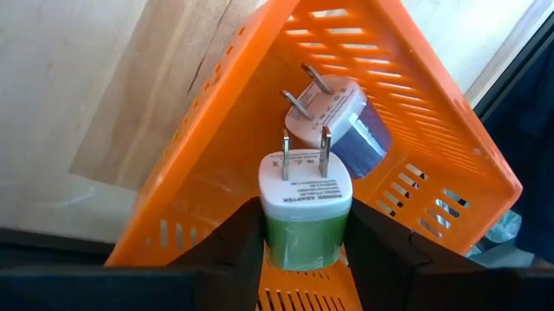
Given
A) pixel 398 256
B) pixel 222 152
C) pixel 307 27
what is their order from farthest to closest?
pixel 222 152 → pixel 307 27 → pixel 398 256

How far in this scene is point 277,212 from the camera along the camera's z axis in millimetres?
82

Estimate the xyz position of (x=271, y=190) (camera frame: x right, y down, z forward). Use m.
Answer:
(-0.002, 0.010, 0.085)

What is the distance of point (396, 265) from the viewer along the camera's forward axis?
6.5cm

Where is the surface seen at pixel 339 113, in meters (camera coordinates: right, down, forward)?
(0.020, -0.015, 0.095)

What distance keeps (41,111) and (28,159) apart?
1.9cm

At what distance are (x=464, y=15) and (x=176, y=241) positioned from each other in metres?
0.174

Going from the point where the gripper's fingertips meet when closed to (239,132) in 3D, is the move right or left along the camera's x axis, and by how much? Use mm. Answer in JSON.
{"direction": "left", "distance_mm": 27}

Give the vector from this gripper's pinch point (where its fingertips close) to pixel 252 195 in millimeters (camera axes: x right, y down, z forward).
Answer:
(-23, -1, 28)

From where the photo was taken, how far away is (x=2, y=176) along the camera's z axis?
0.095 m

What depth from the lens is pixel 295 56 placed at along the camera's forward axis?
11.1 cm

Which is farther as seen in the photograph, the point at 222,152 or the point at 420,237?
the point at 222,152

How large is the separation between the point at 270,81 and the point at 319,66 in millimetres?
21

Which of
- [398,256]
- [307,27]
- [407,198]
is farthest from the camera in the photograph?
[407,198]

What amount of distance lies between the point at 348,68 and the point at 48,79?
9.8cm

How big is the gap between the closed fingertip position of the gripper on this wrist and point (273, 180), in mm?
28

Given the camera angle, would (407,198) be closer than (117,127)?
No

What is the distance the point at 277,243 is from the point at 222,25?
0.077m

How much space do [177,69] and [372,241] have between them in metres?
0.086

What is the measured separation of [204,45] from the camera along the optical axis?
0.099m

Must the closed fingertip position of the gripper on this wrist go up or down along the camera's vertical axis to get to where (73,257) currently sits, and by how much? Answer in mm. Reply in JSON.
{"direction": "down", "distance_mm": 21}

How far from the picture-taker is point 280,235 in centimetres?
8.7

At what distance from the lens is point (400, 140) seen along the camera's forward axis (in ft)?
0.525

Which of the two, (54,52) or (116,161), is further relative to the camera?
(116,161)

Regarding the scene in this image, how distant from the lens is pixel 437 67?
74 mm

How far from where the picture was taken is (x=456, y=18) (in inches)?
5.45

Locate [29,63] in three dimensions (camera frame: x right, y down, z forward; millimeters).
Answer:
(-75, -28, 83)
